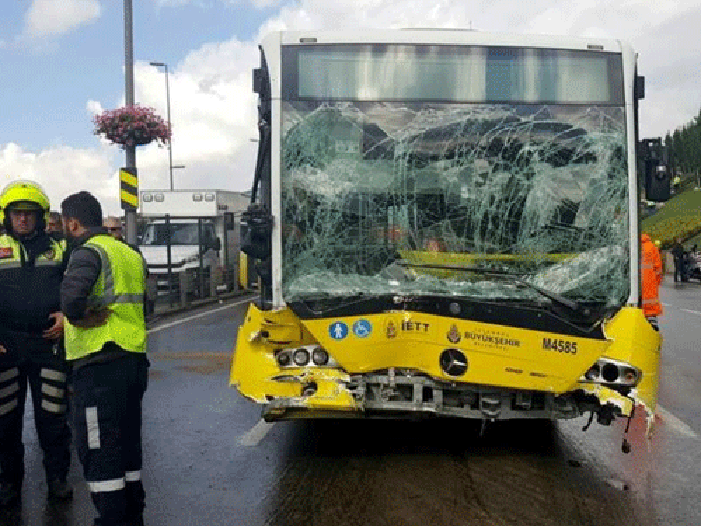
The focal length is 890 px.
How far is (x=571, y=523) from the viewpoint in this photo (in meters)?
5.17

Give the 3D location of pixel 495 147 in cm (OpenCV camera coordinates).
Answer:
(102, -81, 627)

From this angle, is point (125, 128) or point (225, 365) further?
point (125, 128)

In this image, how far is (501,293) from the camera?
19.5 ft

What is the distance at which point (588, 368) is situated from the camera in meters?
5.79

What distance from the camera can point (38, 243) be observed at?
5.55m

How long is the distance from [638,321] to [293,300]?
7.60 ft

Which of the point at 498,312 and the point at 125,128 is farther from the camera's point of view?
the point at 125,128

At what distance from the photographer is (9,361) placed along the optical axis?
552 centimetres

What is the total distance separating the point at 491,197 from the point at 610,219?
85 cm

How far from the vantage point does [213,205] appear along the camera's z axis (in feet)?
82.2

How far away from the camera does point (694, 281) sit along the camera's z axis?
38.5 metres

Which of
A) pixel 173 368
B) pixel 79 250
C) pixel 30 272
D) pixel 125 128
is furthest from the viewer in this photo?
pixel 125 128

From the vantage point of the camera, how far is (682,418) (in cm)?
829

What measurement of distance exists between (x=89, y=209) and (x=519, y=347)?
283cm

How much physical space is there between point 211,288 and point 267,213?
18438 millimetres

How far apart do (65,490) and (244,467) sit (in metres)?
1.31

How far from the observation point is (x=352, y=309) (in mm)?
5867

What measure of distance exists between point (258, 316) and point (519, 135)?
7.30 feet

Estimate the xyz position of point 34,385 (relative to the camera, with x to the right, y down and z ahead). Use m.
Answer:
(-2.03, 0.78, 5.72)

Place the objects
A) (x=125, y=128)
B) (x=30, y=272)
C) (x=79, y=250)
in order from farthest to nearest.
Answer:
1. (x=125, y=128)
2. (x=30, y=272)
3. (x=79, y=250)

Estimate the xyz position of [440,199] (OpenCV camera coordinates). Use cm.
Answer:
(63, -44, 621)
